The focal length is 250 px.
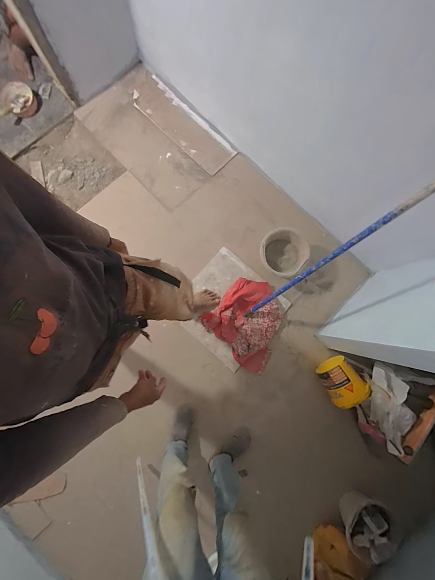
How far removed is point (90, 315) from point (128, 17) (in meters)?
1.732

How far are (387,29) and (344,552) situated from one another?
1929 millimetres

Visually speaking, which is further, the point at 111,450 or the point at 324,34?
the point at 111,450

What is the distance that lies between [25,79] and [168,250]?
127.0 cm

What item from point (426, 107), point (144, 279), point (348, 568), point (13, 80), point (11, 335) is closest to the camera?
point (11, 335)

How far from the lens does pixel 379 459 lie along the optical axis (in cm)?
132.8

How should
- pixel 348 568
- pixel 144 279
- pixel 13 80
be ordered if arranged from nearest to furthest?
pixel 144 279, pixel 348 568, pixel 13 80

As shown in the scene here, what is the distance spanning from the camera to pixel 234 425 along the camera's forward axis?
126.1cm

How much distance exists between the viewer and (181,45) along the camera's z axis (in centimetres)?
116.3

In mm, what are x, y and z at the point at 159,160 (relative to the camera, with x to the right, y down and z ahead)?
(-337, -759, 1440)

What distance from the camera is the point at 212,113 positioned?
137.0 cm

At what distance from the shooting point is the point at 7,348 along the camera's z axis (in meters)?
0.214

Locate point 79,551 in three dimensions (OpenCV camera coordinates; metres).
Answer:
(-0.636, 1.209, 1.136)

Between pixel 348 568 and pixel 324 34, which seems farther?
pixel 348 568

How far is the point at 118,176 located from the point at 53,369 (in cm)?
143.2

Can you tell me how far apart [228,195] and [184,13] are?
74.7cm

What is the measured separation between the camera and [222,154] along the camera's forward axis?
4.683ft

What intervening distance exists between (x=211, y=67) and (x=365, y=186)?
0.889 m

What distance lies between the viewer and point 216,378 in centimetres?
130.9

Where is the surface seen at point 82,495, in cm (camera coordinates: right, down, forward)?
(-65.6, 99.6, 119.3)

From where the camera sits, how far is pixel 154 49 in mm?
1321

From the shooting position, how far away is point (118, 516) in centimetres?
114.9

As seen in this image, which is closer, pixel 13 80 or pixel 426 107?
pixel 426 107
